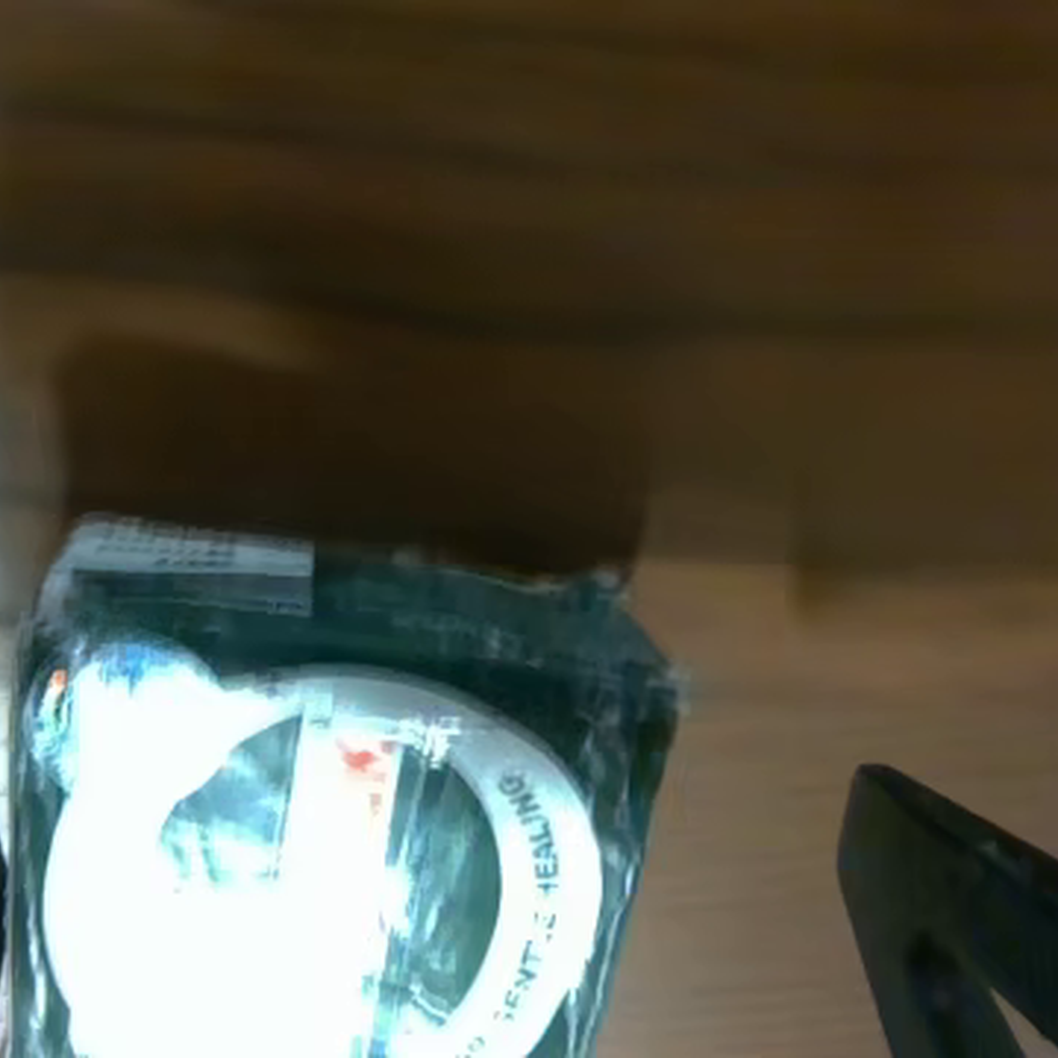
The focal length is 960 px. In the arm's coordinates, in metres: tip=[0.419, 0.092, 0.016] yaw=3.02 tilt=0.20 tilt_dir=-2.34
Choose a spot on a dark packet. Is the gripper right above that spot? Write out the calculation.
Dark packet: at (348, 768)
Spot straight below the gripper: (398, 875)
Offset right in the picture ≈ -0.006 m
Offset up in the picture ≈ 0.018 m
Picture right, in the arm's axes = (cos(yaw), sin(yaw)) = (cos(3.02), sin(3.02)) = (-0.993, 0.121)
Picture up, in the arm's axes = (-sin(yaw), cos(yaw)) = (-0.121, -0.993)
Move = offset right × picture right + offset up × picture up = -0.006 × (-0.993, 0.121) + 0.018 × (-0.121, -0.993) = (0.004, -0.019) m
Target = tip + move = (0.419, 0.092) + (0.004, -0.019) = (0.423, 0.073) m
Distance to move = √(0.004² + (-0.019)²) = 0.019 m
Lined up (within 0.02 m)? 0.019 < 0.02, so yes
